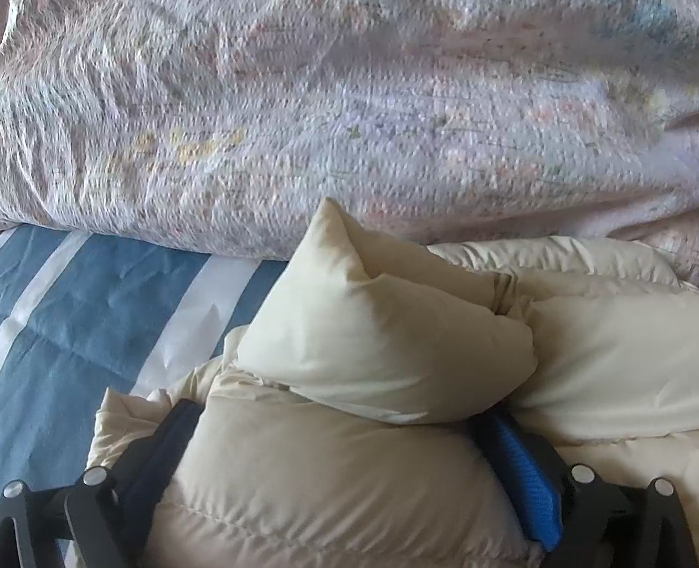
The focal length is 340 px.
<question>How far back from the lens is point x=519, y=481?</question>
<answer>6.6 centimeters from the camera.</answer>
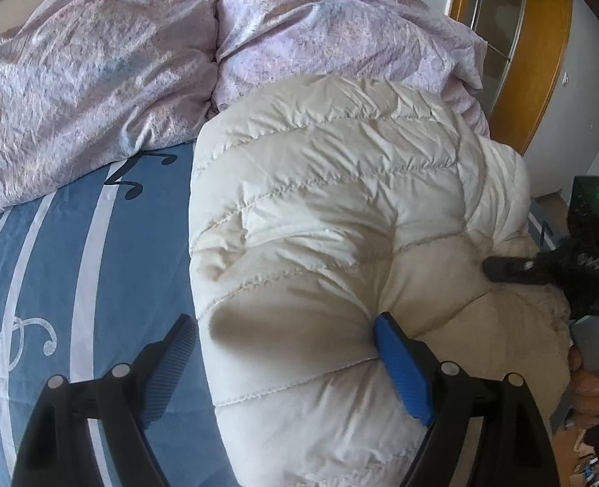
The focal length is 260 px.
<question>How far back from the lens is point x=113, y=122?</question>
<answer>24.5 centimeters from the camera.</answer>
